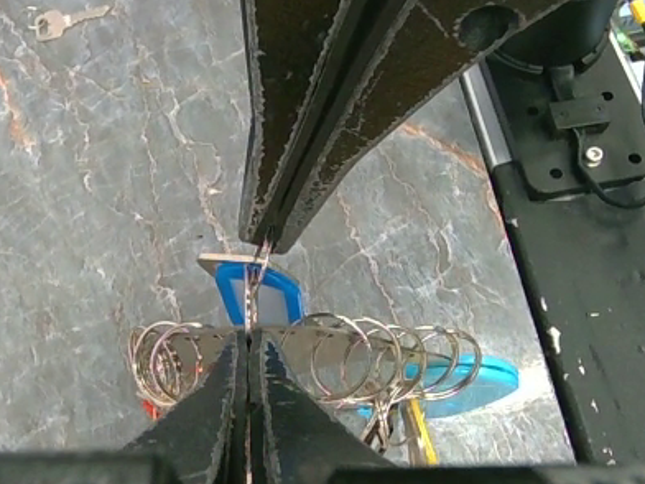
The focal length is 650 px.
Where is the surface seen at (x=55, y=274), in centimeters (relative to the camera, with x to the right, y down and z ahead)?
(-15.1, 1.8, 35.1)

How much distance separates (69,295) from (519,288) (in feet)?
0.778

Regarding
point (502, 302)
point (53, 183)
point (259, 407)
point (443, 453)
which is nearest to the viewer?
point (259, 407)

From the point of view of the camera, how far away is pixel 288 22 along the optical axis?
95mm

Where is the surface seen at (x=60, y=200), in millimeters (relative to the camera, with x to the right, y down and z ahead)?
(-156, -25, 371)

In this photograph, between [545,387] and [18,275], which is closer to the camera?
[545,387]

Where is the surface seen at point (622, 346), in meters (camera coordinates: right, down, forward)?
(0.140, 0.049, 0.316)

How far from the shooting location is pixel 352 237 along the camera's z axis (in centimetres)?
34.9

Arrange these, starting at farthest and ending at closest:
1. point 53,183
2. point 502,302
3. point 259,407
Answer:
point 53,183 → point 502,302 → point 259,407

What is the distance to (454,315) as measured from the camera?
32.9 centimetres

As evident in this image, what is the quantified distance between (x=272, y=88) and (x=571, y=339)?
0.844 feet

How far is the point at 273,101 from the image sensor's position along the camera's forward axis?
0.360ft

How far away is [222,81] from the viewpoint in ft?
1.306

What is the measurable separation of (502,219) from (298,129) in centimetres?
25.4

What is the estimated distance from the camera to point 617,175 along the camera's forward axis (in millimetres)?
343

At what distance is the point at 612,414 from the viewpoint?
0.304 m

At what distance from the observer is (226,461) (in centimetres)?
7.6

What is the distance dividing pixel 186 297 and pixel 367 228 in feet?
0.340

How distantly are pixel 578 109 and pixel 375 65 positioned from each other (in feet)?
0.942

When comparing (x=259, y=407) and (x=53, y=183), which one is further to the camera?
(x=53, y=183)

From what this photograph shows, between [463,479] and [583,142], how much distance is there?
34.7 cm

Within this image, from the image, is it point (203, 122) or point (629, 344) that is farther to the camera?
point (203, 122)

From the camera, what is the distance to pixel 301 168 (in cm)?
12.6
